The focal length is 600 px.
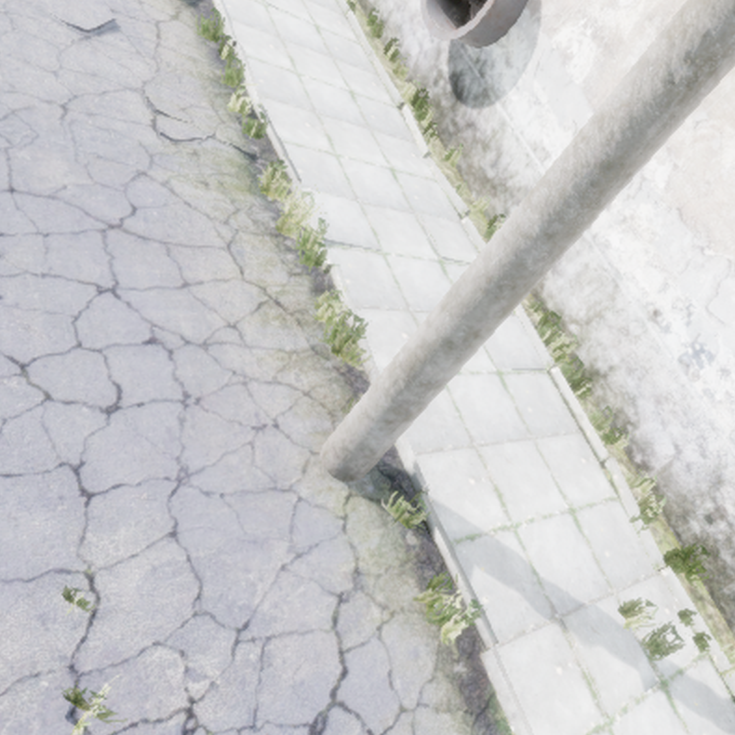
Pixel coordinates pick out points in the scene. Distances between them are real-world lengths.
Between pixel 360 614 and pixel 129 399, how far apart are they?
2.58 metres

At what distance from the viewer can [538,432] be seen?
733cm

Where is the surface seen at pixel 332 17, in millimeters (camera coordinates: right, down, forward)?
(-598, -6925, 12242)

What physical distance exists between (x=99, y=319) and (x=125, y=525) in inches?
75.7

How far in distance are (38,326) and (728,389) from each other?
7.21 meters

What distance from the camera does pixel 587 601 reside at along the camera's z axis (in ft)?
19.6

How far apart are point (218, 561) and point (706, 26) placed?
4551 millimetres

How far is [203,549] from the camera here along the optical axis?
466 centimetres

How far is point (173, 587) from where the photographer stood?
14.5ft

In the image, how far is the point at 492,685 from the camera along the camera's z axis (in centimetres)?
494

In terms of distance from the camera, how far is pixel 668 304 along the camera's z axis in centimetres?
739

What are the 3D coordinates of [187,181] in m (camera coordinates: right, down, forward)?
(-1.97, -2.09, 7.17)

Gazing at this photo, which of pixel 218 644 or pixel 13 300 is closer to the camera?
pixel 218 644

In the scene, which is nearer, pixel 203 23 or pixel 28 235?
pixel 28 235

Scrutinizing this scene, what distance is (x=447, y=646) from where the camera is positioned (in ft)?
16.4

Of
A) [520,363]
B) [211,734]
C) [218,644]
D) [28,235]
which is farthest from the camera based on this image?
[520,363]

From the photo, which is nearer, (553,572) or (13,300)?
(13,300)

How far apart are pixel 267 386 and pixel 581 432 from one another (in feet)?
14.2

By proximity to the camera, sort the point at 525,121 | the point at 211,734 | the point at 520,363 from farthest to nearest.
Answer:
the point at 525,121
the point at 520,363
the point at 211,734

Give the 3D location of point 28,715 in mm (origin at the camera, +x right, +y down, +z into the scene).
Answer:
(-1885, 1987, 3641)

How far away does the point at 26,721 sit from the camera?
362 centimetres

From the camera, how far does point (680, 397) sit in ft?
23.8

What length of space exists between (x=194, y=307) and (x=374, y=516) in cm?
266
